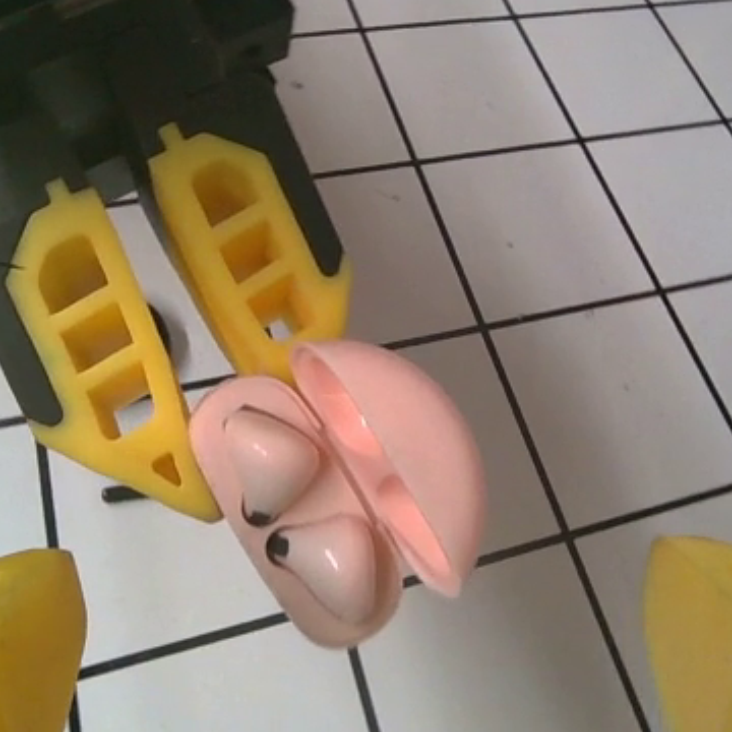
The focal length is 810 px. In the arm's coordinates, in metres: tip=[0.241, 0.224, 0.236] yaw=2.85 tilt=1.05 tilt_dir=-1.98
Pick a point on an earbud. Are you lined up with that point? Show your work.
Earbud: at (330, 554)
Going straight down, the gripper lands at: (308, 643)
Offset right in the image ~ 0.003 m
Offset up in the image ~ 0.012 m
Image right, in the arm's axes = (cos(yaw), sin(yaw)) = (cos(2.85), sin(2.85)) = (-0.958, 0.287)
Image up, in the arm's axes = (-sin(yaw), cos(yaw)) = (-0.287, -0.958)
Move = offset right * image right + offset up * image up = 0.003 * (-0.958, 0.287) + 0.012 * (-0.287, -0.958) = (-0.006, -0.011) m
New position = tip + move = (0.241, 0.224) + (-0.006, -0.011) = (0.235, 0.213) m
Distance to move = sqrt((-0.006)**2 + (-0.011)**2) = 0.013 m
Lined up (within 0.02 m)? 0.013 < 0.02, so yes
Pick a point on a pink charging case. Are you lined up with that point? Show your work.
Pink charging case: at (348, 482)
Going straight down, the gripper lands at: (308, 643)
Offset right in the image ~ 0.005 m
Offset up in the image ~ 0.025 m
Image right, in the arm's axes = (cos(yaw), sin(yaw)) = (cos(2.85), sin(2.85)) = (-0.958, 0.287)
Image up, in the arm's axes = (-sin(yaw), cos(yaw)) = (-0.287, -0.958)
Move = offset right * image right + offset up * image up = 0.005 * (-0.958, 0.287) + 0.025 * (-0.287, -0.958) = (-0.012, -0.023) m
New position = tip + move = (0.241, 0.224) + (-0.012, -0.023) = (0.229, 0.201) m
Distance to move = sqrt((-0.012)**2 + (-0.023)**2) = 0.026 m
Lined up (within 0.02 m)? 0.026 >= 0.02, so no
